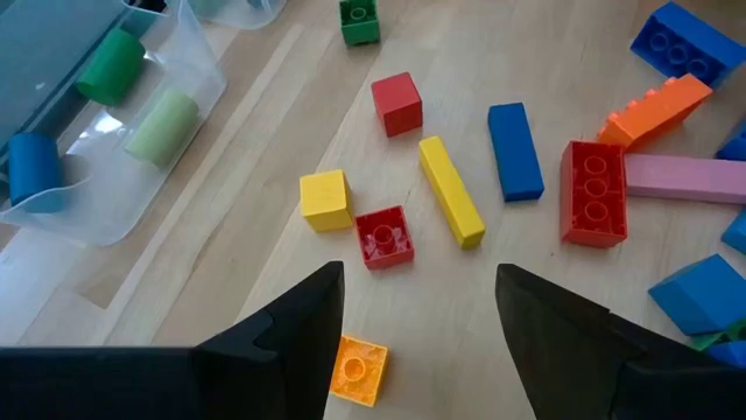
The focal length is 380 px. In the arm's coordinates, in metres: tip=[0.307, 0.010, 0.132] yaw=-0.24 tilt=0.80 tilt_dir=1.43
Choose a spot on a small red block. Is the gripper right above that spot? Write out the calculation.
Small red block: pixel (387, 246)
Where the gripper would land: (418, 341)
Gap right in the picture ≈ -0.015 m
Gap up in the picture ≈ 0.054 m
Picture right, in the arm's axes = (cos(yaw), sin(yaw)) = (cos(-0.24), sin(-0.24)) = (0.971, -0.238)
Picture up, in the arm's axes = (-sin(yaw), cos(yaw)) = (0.238, 0.971)
Move = gap right * picture right + gap up * picture up = -0.015 * (0.971, -0.238) + 0.054 * (0.238, 0.971) = (-0.002, 0.056) m
New position = tip + move = (0.307, 0.010) + (-0.002, 0.056) = (0.305, 0.066) m
Length of the move = sqrt((-0.002)^2 + 0.056^2) = 0.056 m
Lined up (within 0.02 m)? 0.056 >= 0.02, so no
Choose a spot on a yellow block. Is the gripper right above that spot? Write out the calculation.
Yellow block: pixel (462, 215)
Where the gripper would land: (418, 341)
Gap right in the picture ≈ 0.031 m
Gap up in the picture ≈ 0.070 m
Picture right, in the arm's axes = (cos(yaw), sin(yaw)) = (cos(-0.24), sin(-0.24)) = (0.971, -0.238)
Picture up, in the arm's axes = (-sin(yaw), cos(yaw)) = (0.238, 0.971)
Move = gap right * picture right + gap up * picture up = 0.031 * (0.971, -0.238) + 0.070 * (0.238, 0.971) = (0.047, 0.061) m
New position = tip + move = (0.307, 0.010) + (0.047, 0.061) = (0.354, 0.071) m
Length of the move = sqrt(0.047^2 + 0.061^2) = 0.077 m
Lined up (within 0.02 m)? 0.077 >= 0.02, so no
